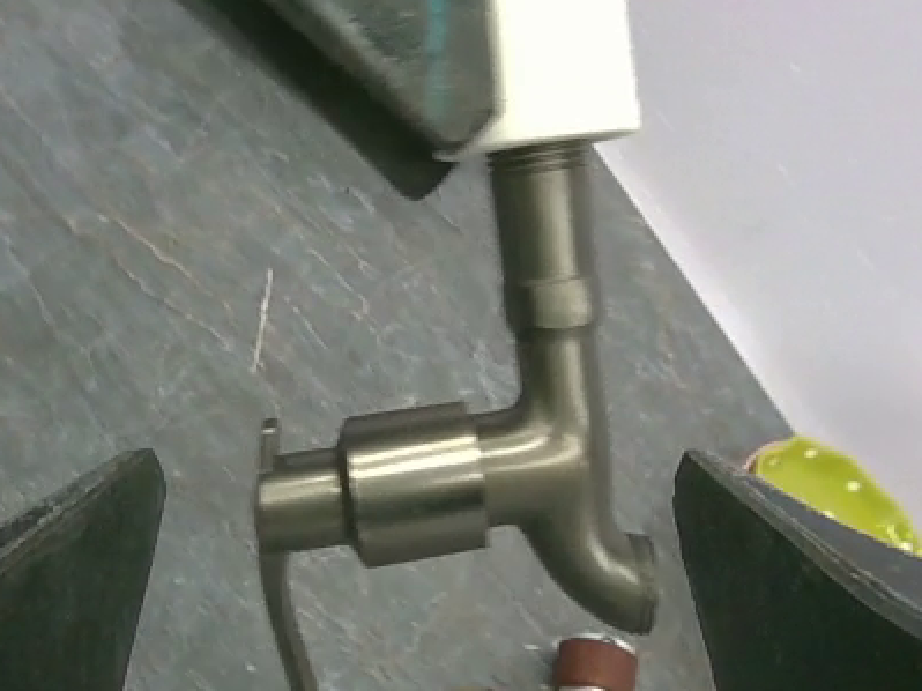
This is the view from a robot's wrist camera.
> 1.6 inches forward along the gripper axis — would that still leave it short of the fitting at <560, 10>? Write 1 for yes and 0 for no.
1
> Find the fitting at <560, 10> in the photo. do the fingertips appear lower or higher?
lower
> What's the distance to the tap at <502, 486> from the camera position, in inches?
~6.6 inches
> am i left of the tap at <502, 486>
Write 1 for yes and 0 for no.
1
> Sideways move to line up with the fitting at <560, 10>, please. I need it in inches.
1.0 inches right
